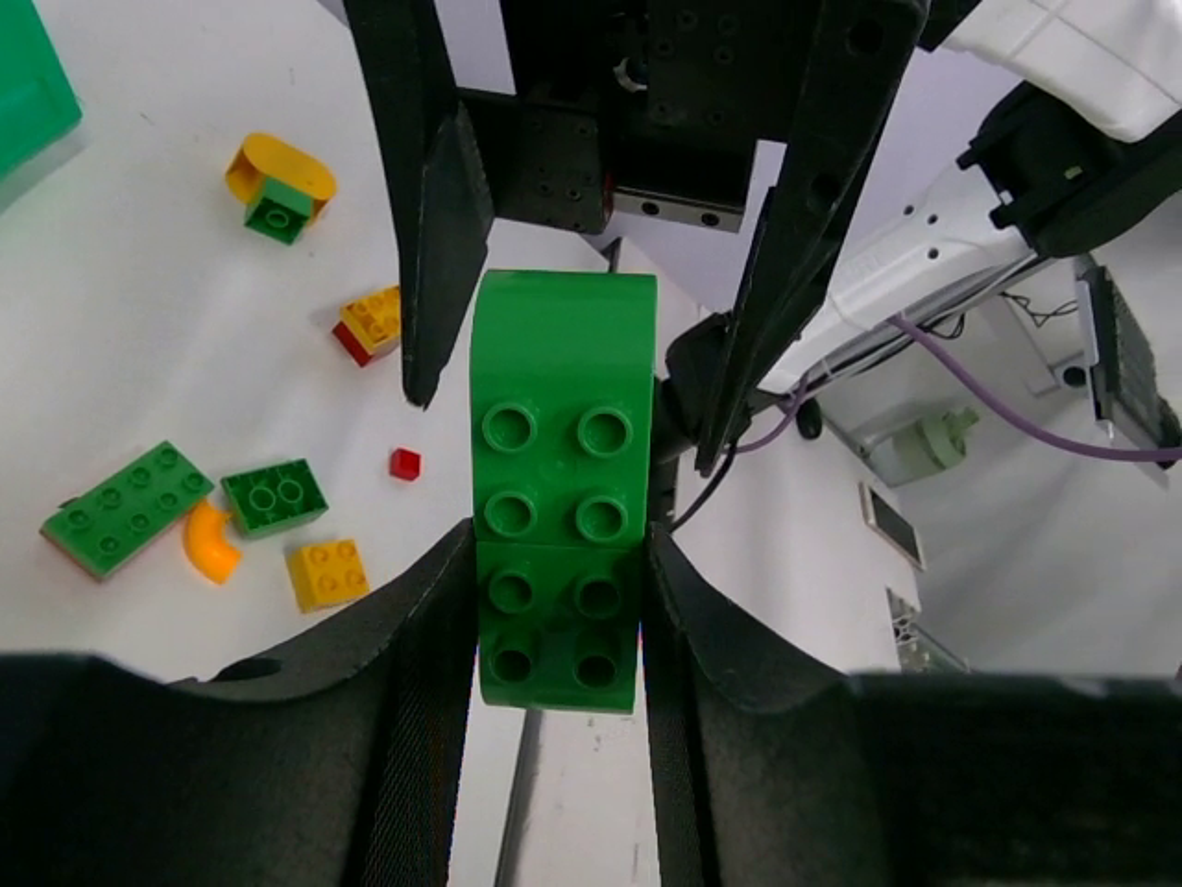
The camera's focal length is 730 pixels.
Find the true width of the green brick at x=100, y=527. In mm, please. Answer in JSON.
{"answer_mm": 31}
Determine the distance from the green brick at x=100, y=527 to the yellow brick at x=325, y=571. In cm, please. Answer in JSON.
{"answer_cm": 10.7}
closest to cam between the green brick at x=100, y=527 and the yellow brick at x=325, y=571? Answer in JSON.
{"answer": "green brick"}
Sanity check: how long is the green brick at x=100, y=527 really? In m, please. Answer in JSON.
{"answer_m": 0.064}
